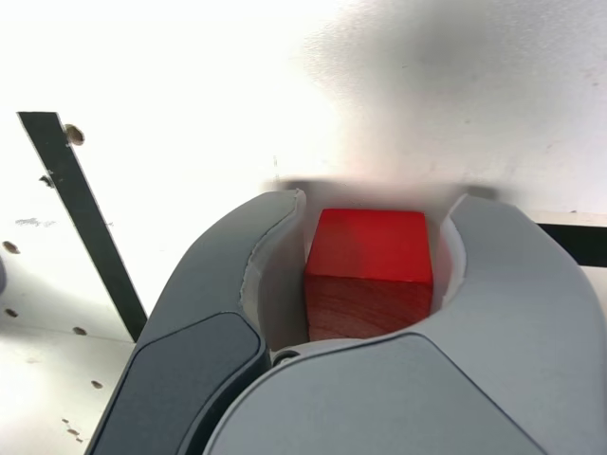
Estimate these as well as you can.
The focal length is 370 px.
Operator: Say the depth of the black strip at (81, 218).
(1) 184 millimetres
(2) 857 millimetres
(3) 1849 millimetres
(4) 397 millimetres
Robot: 1
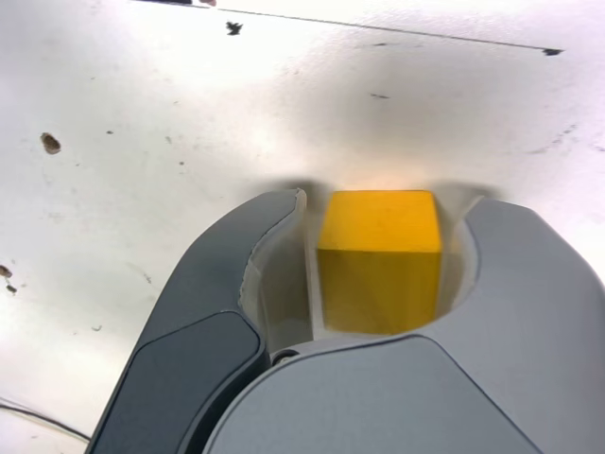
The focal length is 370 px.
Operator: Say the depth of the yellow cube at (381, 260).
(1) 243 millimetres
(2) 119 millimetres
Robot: 2
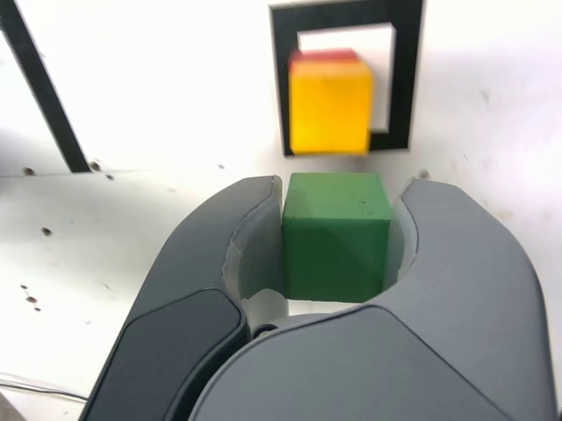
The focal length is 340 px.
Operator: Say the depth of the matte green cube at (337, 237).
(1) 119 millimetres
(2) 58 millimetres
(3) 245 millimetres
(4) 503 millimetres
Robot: 1
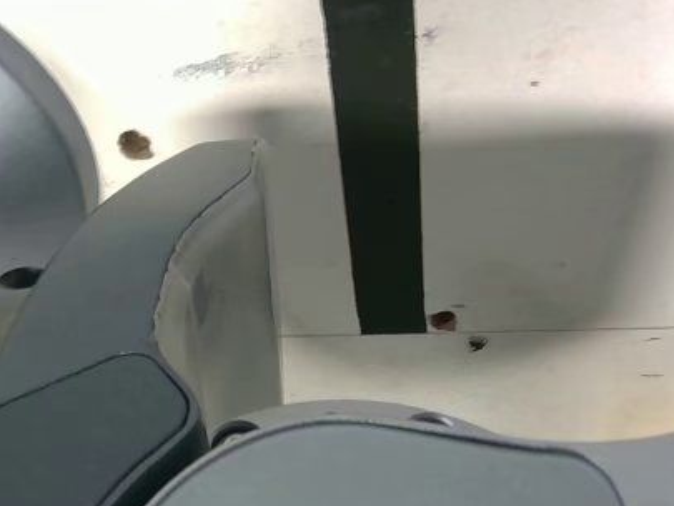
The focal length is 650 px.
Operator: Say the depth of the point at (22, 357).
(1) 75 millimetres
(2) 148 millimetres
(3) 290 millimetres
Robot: 1
